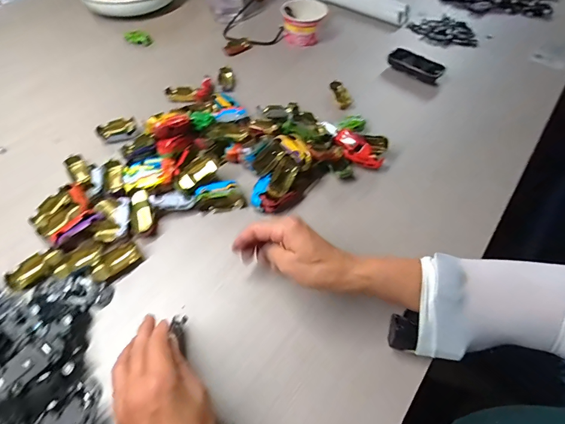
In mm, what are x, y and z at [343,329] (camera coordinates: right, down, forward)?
(69, 135, 422)

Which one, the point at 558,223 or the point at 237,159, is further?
the point at 558,223

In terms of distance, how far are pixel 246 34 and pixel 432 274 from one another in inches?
26.51

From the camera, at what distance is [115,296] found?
1.426 feet

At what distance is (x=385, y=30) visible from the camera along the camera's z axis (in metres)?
0.817

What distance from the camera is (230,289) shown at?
1.441 feet

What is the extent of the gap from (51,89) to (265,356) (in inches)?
25.61

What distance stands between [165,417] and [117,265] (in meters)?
0.221

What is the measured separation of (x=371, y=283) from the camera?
0.364 m

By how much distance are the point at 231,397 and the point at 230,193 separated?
9.90 inches

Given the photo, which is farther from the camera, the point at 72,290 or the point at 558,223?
the point at 558,223

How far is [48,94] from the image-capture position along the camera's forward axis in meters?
0.664

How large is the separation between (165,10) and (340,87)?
52.8 cm

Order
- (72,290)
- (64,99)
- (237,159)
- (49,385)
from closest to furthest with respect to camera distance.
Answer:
(49,385)
(72,290)
(237,159)
(64,99)

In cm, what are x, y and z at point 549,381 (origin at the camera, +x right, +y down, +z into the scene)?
(35.1, 22.2, 49.5)

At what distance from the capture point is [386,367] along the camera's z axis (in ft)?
1.304

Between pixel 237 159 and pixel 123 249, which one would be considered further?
pixel 237 159

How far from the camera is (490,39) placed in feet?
2.430

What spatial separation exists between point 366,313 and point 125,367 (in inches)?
10.18

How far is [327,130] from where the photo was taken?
0.577 m

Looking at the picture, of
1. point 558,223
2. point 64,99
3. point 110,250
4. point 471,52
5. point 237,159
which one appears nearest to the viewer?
point 110,250

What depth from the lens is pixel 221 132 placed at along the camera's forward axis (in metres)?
0.553

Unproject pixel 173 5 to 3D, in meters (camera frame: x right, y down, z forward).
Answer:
(-0.281, -0.532, 0.868)
